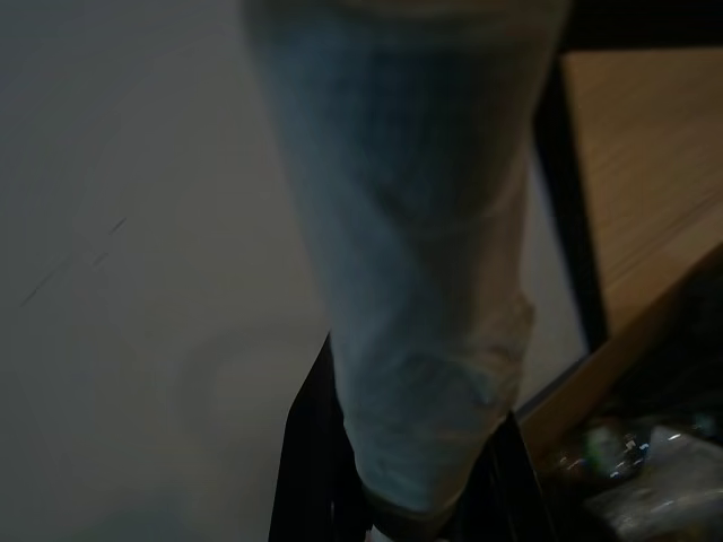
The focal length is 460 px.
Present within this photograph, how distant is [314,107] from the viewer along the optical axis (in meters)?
0.086

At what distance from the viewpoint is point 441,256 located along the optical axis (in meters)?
0.057

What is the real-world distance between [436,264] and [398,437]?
25 millimetres

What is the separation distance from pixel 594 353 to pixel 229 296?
1.462 feet

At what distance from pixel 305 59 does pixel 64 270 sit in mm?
232

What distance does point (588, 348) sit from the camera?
1.796ft

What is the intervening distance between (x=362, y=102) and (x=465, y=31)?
0.025 metres

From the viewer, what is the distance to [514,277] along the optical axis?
0.064 metres

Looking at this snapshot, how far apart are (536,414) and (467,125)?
546mm

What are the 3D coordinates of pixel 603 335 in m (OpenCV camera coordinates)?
(0.283, 0.077, 0.544)

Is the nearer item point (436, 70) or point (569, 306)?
point (436, 70)

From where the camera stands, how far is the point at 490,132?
0.080 m

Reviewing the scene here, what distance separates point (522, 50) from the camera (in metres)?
0.091

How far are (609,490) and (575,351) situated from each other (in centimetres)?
16.7

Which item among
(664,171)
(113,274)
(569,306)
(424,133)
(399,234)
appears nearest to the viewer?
(399,234)

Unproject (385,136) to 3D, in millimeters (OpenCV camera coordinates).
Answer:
(3, -23, 78)

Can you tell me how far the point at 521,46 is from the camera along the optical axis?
0.301ft

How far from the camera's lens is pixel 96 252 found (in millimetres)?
257

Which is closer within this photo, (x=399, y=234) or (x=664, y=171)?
(x=399, y=234)

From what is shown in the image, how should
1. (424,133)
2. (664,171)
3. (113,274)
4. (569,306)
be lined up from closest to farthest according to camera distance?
(424,133), (113,274), (569,306), (664,171)

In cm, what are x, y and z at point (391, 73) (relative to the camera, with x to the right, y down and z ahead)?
(0.5, -3.5, 8.1)

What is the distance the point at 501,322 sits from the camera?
64 millimetres

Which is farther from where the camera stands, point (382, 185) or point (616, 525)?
point (616, 525)
